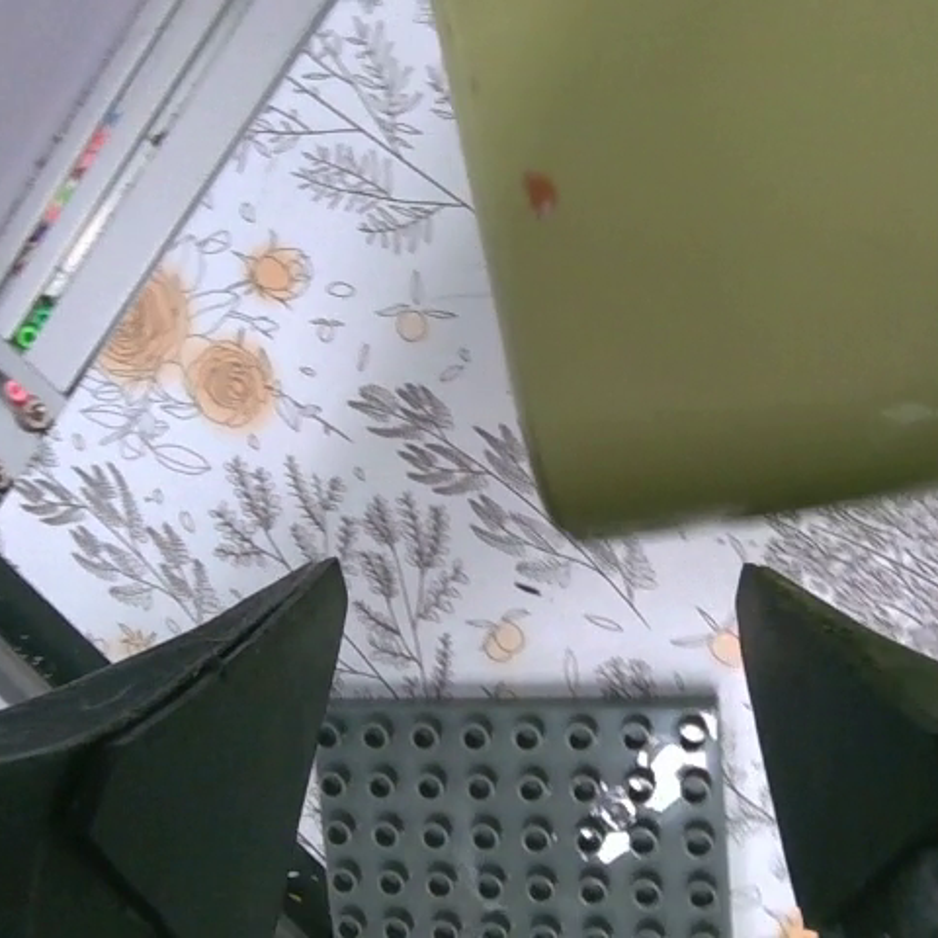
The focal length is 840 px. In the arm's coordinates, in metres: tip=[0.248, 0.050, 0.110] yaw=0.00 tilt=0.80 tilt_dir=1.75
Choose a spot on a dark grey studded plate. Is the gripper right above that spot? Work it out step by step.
Dark grey studded plate: pixel (518, 811)
Going straight down, the gripper lands at: (604, 512)
Offset right in the image ≈ -0.024 m
Offset up in the image ≈ -0.090 m
Image right, in the arm's axes = (cos(yaw), sin(yaw)) = (cos(0.00), sin(0.00)) = (1.000, 0.000)
Image up, in the arm's axes = (-sin(yaw), cos(yaw)) = (0.000, 1.000)
Move = offset right * image right + offset up * image up = -0.024 * (1.000, 0.000) + (-0.090) * (0.000, 1.000) = (-0.024, -0.090) m
Goal = tip + move = (0.248, 0.050) + (-0.024, -0.090) = (0.224, -0.040) m
Length of the move = sqrt((-0.024)^2 + (-0.090)^2) = 0.093 m
Lined up (within 0.02 m)? 0.093 >= 0.02, so no
